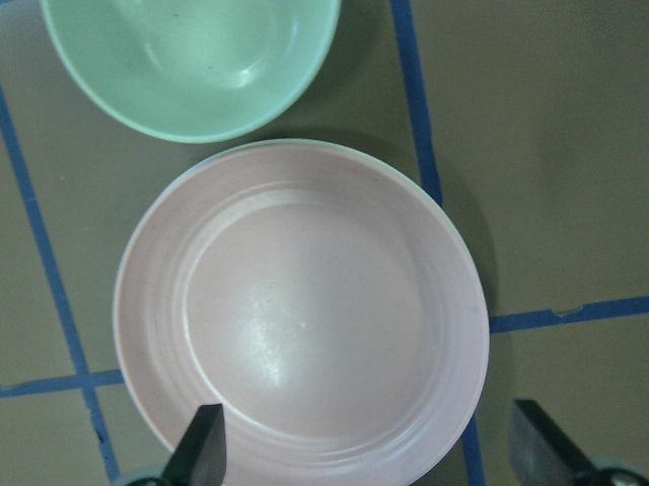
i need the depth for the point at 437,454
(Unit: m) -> 0.264 m
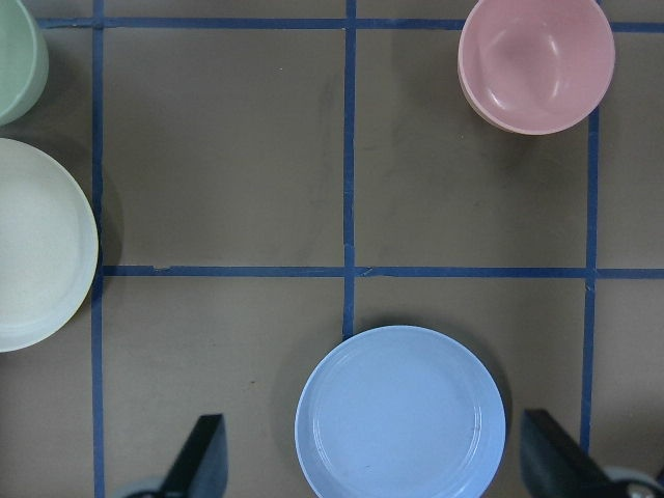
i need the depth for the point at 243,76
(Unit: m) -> 0.466 m
